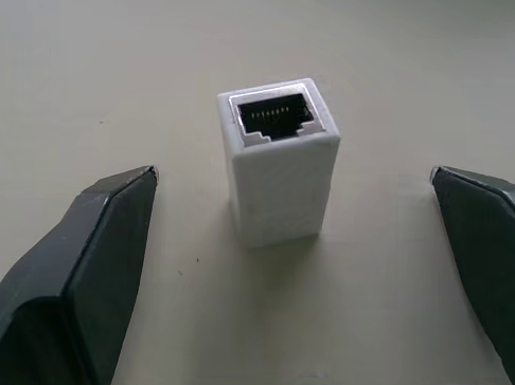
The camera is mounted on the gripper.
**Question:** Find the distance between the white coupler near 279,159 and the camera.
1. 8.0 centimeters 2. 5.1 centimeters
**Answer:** 1

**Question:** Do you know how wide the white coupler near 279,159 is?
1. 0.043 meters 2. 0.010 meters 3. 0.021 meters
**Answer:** 3

